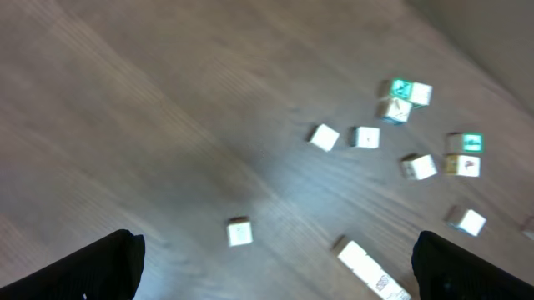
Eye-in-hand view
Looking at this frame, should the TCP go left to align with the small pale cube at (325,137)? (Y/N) N.
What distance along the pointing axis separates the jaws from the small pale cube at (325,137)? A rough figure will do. Looking down the gripper's axis, the fingertips are behind the small pale cube at (325,137) by 12 in.
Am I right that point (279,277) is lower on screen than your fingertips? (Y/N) Y.
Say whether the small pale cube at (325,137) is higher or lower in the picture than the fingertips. The small pale cube at (325,137) is higher in the picture.
